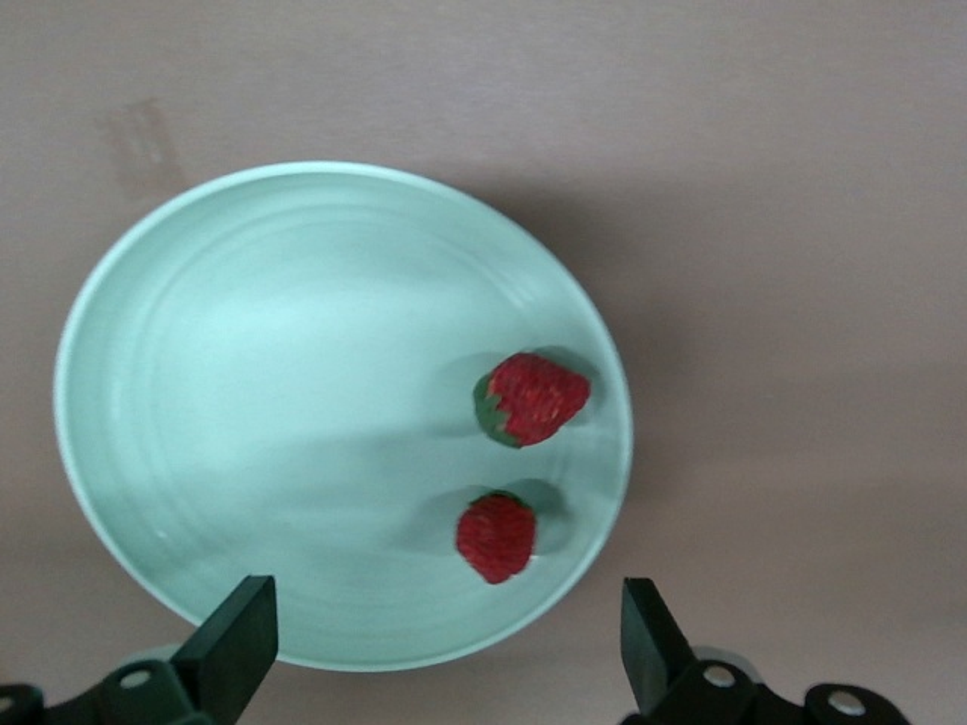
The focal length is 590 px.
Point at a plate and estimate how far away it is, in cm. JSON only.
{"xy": [277, 348], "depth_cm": 21.5}
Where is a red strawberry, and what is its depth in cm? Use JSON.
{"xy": [499, 524], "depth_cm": 22.2}
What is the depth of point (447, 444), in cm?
23.0
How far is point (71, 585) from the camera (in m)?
0.253
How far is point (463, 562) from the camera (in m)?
0.245
